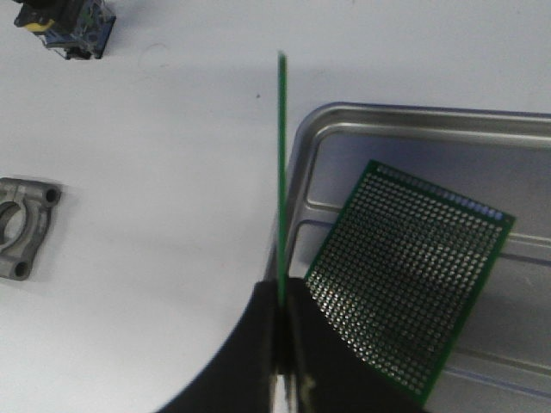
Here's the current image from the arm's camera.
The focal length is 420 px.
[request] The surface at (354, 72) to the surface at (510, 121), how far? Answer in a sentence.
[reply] The distance of the surface at (354, 72) from the surface at (510, 121) is about 7.3 cm.
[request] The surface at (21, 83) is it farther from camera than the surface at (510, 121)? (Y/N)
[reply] Y.
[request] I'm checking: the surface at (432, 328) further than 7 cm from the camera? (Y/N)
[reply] Y.
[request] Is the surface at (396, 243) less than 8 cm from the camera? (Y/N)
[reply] N.
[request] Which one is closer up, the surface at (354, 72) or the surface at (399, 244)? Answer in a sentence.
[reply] Out of the surface at (354, 72) and the surface at (399, 244), closest to the camera is the surface at (399, 244).
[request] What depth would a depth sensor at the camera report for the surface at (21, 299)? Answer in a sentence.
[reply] The distance from the camera to the surface at (21, 299) is 22.4 cm.
